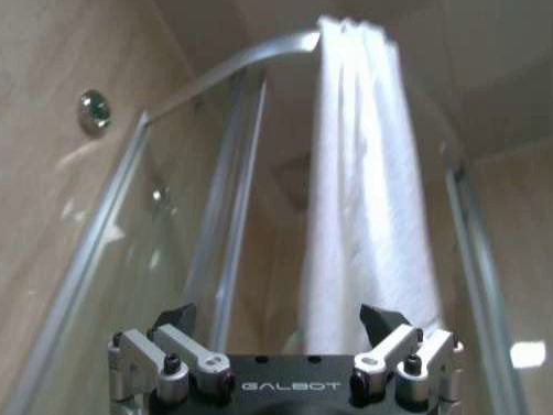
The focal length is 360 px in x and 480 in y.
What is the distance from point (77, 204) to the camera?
86.9 cm

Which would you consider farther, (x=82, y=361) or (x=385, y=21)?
(x=385, y=21)

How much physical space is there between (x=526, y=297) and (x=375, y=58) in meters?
0.838

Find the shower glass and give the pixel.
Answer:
(126,290)

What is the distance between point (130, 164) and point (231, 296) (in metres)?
0.569

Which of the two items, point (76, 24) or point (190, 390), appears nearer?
point (190, 390)

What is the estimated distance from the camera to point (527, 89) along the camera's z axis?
1.278 meters

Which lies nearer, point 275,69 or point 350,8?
point 275,69

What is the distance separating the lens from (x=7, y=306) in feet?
2.225

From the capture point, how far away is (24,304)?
70.7 centimetres

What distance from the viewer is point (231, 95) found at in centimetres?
92.9

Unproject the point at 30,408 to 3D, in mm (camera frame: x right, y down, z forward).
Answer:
(-456, 280, 650)

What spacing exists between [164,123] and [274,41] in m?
0.398

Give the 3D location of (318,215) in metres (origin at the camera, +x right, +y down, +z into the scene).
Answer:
(0.062, 0.008, 0.527)

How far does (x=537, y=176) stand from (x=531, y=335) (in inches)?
18.90

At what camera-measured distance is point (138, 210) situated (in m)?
0.994

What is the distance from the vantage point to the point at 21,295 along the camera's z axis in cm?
70.3

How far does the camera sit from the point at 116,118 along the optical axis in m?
1.033
